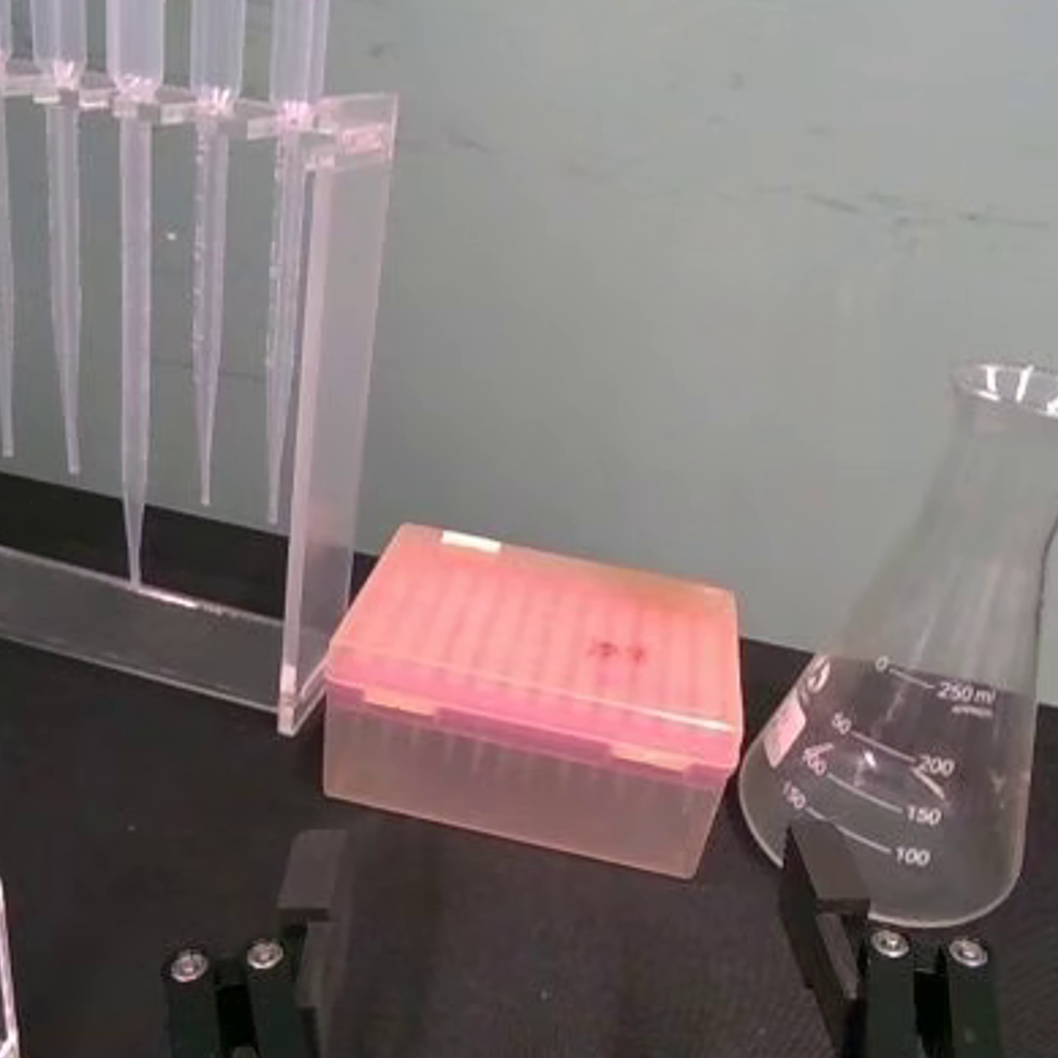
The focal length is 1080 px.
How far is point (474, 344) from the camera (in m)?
0.736
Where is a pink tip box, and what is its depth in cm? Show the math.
Pixel: (537, 724)
Edge pixels: (329, 651), (741, 742)
Size in pixels = sqrt((741 - 329)^2 + (742 - 651)^2) = 422 px
True size: about 11.7 cm
Depth = focal length * true size / size in pixels = 1080 * 11.7 / 422 = 29.9 cm
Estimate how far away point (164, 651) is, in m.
0.364
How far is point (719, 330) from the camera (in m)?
0.702
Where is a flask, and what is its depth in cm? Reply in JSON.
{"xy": [931, 719], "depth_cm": 29.3}
